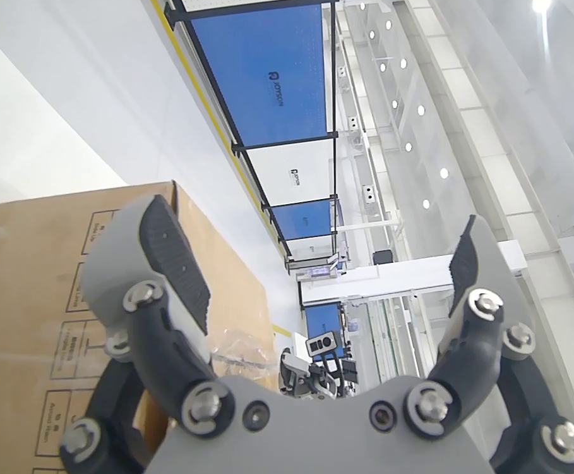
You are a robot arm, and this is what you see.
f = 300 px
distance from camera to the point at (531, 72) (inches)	229.0
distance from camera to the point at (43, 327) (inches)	7.9
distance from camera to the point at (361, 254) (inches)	330.9
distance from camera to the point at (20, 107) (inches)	11.3
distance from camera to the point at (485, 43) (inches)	264.3
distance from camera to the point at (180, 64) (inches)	82.6
